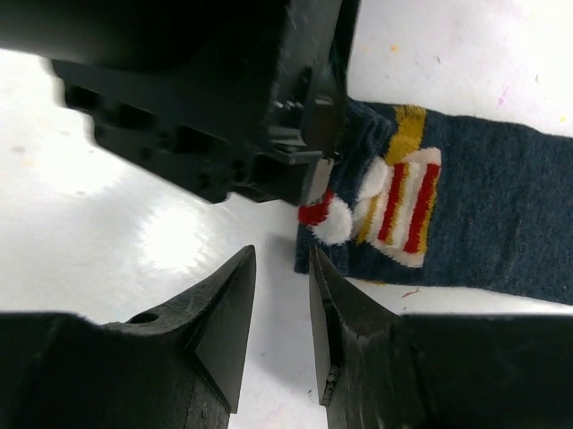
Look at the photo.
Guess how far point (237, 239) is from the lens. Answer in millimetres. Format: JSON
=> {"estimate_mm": 169}
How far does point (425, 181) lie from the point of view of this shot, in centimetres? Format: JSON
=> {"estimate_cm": 15.7}
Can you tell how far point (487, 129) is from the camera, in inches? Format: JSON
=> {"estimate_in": 6.2}
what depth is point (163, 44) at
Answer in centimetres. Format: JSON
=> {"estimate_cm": 6.1}
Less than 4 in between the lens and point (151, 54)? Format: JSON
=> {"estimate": true}
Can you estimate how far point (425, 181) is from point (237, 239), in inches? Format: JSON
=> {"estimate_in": 3.6}
